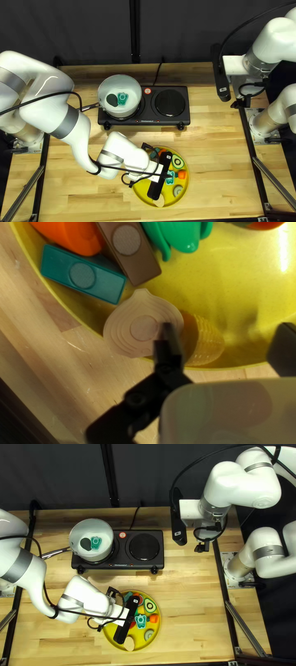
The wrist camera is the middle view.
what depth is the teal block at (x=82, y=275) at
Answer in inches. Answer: The teal block at (x=82, y=275) is at a depth of 5.1 inches.
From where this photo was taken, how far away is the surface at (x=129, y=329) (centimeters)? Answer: In this image, the depth of the surface at (x=129, y=329) is roughly 14.6 centimeters.
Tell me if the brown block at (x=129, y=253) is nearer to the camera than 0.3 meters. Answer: Yes
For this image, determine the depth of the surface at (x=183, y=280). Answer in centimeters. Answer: The range from the camera to the surface at (x=183, y=280) is 16.0 centimeters.
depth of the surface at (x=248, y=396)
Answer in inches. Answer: The distance between the lens and the surface at (x=248, y=396) is 2.9 inches.
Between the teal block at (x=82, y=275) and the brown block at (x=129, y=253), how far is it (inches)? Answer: The teal block at (x=82, y=275) lies at a distance from the brown block at (x=129, y=253) of about 1.2 inches.
